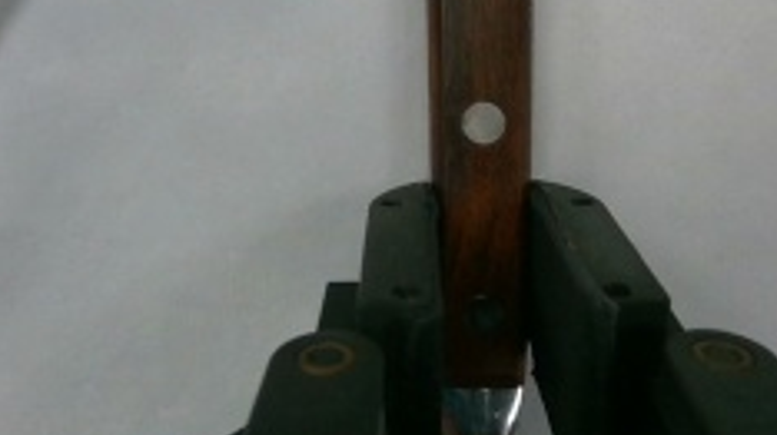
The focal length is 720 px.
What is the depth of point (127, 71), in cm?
11.0
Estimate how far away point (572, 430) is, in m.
0.07
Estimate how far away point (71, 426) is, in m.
0.11
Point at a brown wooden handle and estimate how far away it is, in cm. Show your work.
Pixel: (486, 333)
Edge pixels: (433, 91), (529, 91)
Size in the image = 529 - 433 = 96 px
Actual size: about 1.1 cm
Depth = focal length * actual size / size in the image = 720 * 1.1 / 96 = 8.3 cm
